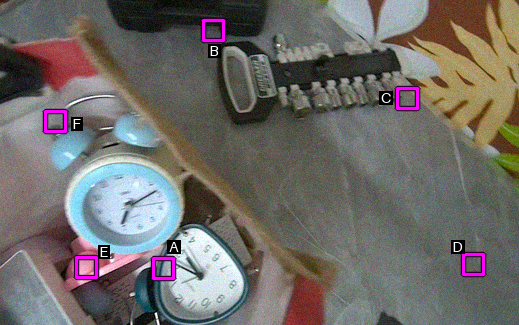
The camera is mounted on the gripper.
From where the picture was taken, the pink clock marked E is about 22 centimeters away.
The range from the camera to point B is 46 centimeters.
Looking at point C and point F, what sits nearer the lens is point F.
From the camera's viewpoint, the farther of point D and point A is point D.
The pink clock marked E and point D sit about 51 centimeters from each other.
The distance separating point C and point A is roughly 47 centimeters.
